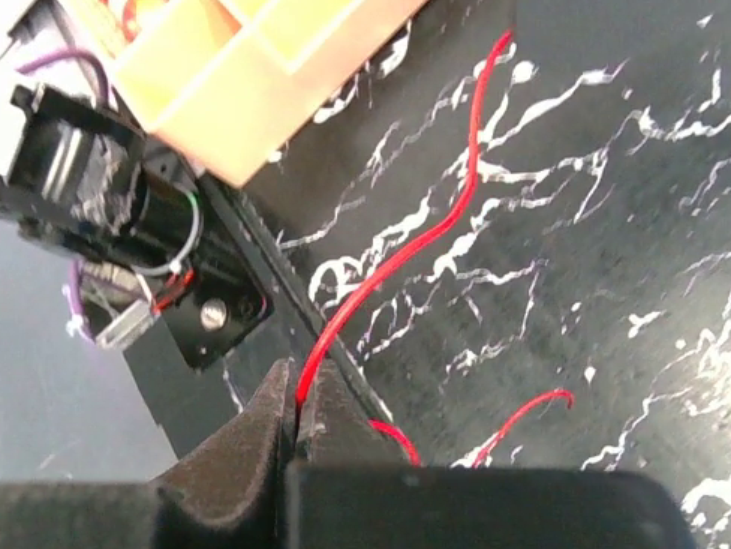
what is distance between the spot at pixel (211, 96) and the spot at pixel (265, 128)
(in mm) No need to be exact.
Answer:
About 53 mm
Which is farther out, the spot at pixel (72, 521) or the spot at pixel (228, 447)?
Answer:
The spot at pixel (228, 447)
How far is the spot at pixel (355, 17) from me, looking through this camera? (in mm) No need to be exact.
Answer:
About 398 mm
